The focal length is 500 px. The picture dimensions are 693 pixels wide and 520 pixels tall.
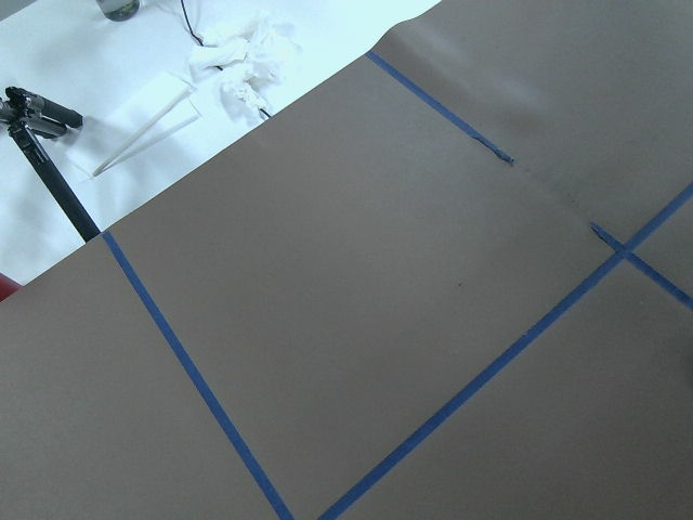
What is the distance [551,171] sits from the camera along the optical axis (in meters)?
0.542

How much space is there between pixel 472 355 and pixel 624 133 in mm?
306

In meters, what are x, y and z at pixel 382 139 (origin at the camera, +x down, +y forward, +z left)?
(-0.145, 0.588, -0.042)

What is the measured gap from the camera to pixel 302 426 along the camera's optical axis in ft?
1.518

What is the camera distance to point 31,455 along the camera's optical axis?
482 mm

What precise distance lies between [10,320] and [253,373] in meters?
0.287

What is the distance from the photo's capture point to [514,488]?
42.0 cm

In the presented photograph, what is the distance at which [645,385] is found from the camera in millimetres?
441

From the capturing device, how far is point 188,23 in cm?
98.0

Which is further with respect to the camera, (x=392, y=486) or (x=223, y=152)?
(x=223, y=152)

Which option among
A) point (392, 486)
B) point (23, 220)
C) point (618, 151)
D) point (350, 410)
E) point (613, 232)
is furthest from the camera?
point (23, 220)

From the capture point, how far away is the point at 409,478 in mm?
433

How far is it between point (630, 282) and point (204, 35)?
856mm

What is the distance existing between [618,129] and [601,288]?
0.194 metres

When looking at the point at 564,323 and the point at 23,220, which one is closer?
the point at 564,323

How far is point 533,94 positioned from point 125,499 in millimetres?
601

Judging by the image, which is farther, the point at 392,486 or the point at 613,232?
the point at 613,232

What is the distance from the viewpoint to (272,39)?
0.938 metres

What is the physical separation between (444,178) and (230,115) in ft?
1.573

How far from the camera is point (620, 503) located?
405 mm

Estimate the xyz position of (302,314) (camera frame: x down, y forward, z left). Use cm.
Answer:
(5.2, 50.9, 4.5)

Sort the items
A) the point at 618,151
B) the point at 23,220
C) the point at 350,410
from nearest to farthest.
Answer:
the point at 350,410, the point at 618,151, the point at 23,220

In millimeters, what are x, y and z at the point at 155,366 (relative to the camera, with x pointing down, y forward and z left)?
(104, 505, 192)
